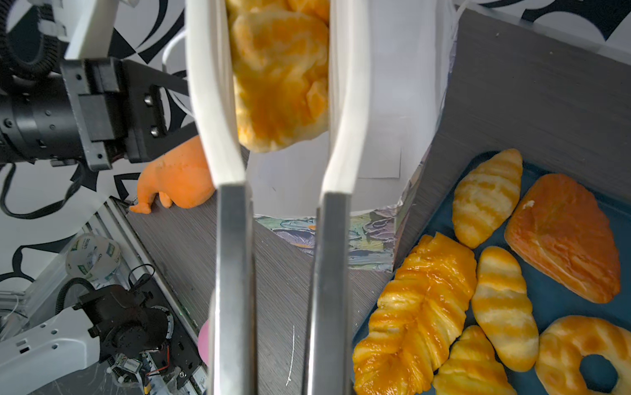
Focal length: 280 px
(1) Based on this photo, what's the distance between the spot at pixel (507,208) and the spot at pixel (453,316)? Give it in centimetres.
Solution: approx. 14.6 centimeters
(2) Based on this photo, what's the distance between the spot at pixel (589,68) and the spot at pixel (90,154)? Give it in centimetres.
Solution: approx. 63.0 centimeters
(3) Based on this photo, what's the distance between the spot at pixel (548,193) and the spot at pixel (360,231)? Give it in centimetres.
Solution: approx. 29.5 centimeters
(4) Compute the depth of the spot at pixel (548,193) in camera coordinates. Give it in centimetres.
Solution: approx. 39.6 centimeters
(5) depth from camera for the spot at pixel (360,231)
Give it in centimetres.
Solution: approx. 24.5 centimeters
